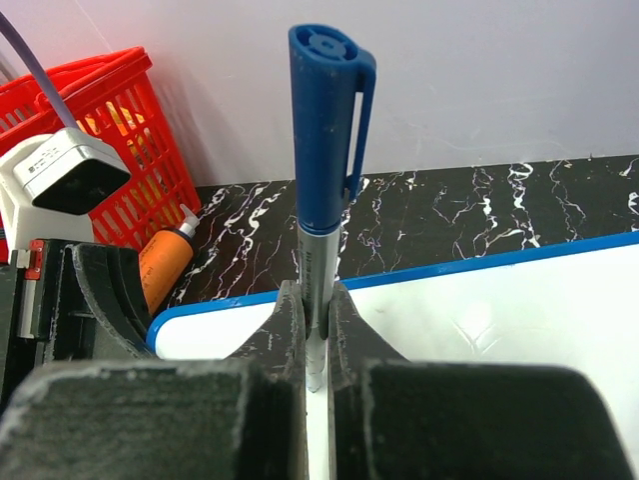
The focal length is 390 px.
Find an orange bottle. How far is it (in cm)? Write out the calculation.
Position in the image: (165, 257)
Opposite edges: (146, 245), (183, 269)
Size in the image = √((183 − 146)² + (269 − 245)²) = 44 px
True size ≈ 5.4 cm
Distance = focal length × true size / size in the image = 390 × 5.4 / 44 = 47.9 cm
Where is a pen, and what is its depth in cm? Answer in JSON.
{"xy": [331, 69], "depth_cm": 6.2}
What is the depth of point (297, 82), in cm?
6.6
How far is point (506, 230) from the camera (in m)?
0.41
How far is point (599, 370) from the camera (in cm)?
16.9
